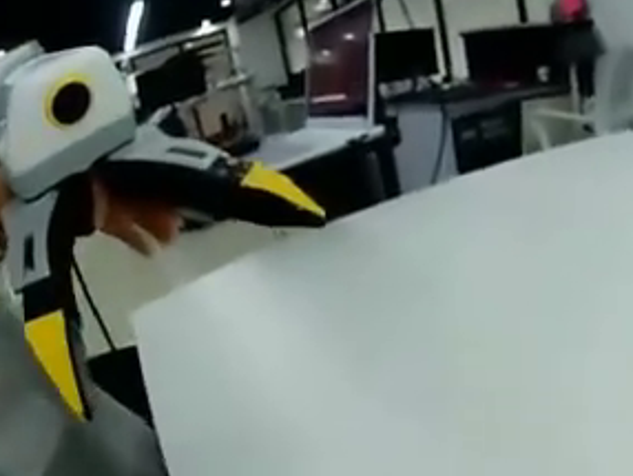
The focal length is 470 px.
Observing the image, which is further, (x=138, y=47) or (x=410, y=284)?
(x=138, y=47)

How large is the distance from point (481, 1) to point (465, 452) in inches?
164.71

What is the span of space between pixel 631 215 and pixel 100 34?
220.02 inches

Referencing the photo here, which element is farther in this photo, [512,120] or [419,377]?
[512,120]

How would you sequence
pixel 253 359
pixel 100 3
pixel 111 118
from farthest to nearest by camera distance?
1. pixel 100 3
2. pixel 253 359
3. pixel 111 118

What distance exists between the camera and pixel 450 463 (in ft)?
0.835

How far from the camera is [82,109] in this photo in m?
0.218

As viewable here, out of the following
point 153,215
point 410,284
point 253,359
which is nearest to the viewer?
point 153,215

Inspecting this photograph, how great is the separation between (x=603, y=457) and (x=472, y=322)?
183 mm

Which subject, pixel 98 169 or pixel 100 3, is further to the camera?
pixel 100 3

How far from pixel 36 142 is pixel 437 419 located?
0.298m

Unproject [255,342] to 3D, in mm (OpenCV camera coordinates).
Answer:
(-62, 101, 456)

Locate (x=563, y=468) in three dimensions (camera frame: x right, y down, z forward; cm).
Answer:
(14.2, 13.4, 22.3)

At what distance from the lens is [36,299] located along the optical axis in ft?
0.594

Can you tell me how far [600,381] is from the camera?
27.7 cm

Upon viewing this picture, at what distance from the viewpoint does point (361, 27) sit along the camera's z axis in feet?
2.441

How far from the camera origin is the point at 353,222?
71.1 cm

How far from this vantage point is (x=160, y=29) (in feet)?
17.021

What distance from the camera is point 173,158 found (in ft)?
0.819

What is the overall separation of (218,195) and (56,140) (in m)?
0.095

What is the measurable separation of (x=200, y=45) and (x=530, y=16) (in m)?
3.838

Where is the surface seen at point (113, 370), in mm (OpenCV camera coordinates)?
(-463, 271, 949)

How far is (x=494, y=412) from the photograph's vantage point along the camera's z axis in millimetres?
284
